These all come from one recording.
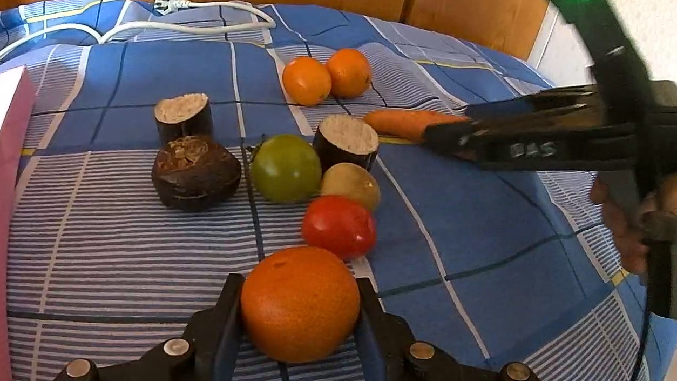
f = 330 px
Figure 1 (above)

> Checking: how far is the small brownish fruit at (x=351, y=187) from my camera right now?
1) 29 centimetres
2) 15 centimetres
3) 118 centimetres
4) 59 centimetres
2) 15 centimetres
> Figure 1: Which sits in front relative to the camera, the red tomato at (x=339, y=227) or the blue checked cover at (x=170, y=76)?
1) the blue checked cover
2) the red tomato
2) the red tomato
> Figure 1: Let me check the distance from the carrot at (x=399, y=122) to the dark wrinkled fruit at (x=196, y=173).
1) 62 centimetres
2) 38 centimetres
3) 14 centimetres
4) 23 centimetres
3) 14 centimetres
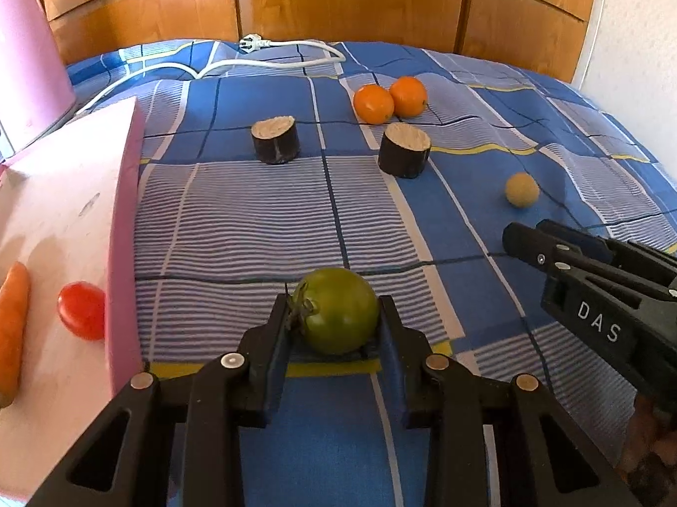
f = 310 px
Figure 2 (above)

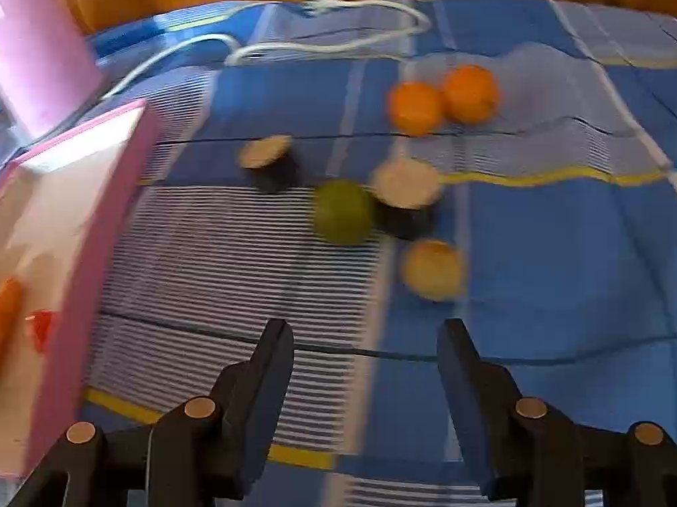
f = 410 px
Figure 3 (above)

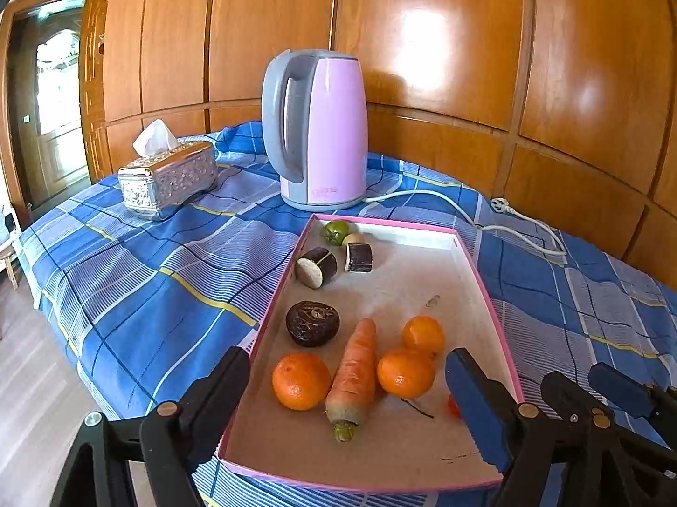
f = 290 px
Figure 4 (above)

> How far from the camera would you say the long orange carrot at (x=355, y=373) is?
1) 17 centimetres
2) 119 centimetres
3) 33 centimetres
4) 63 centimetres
1) 17 centimetres
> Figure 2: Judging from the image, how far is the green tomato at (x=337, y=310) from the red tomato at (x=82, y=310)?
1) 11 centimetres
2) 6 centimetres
1) 11 centimetres
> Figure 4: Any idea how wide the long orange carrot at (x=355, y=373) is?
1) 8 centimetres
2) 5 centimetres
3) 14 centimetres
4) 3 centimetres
4) 3 centimetres
